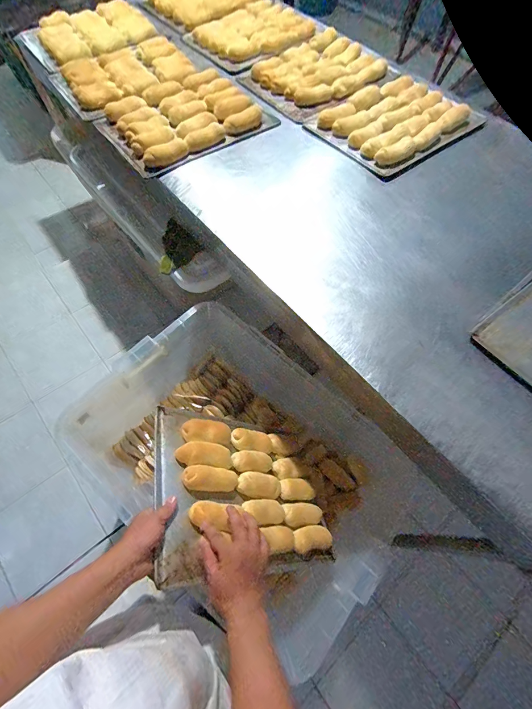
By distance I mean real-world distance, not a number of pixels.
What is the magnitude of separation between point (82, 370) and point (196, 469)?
1.027 m

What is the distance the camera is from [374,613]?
25.69 inches

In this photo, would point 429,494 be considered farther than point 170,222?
No

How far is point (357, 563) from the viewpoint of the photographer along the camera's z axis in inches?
29.09

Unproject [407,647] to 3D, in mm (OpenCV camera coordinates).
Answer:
(256, 532, 580)

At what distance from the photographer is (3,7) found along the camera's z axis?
1.655 meters

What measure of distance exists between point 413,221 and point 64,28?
146.8 centimetres

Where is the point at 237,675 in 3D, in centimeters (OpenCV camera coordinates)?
(-3.5, 39.5, 39.4)

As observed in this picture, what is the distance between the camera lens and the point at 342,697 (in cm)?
57.7

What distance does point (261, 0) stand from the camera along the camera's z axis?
1.308 metres

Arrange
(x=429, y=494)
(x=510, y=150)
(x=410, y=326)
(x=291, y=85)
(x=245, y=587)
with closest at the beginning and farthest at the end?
(x=245, y=587) < (x=410, y=326) < (x=429, y=494) < (x=510, y=150) < (x=291, y=85)

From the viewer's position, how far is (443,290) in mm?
687

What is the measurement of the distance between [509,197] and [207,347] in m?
0.917

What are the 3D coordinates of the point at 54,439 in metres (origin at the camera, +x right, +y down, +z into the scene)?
(-0.808, 0.325, 1.224)

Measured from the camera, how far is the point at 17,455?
47.14 inches

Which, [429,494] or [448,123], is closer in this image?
[429,494]

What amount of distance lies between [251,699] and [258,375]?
0.757 metres

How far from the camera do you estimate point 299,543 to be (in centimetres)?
70.1

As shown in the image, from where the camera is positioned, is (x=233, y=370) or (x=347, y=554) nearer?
(x=347, y=554)

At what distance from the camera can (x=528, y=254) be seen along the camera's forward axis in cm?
72.6

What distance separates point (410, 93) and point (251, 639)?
137.5 centimetres

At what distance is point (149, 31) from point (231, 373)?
1.351m

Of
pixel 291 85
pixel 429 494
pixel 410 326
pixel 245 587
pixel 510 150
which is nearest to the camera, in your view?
pixel 245 587
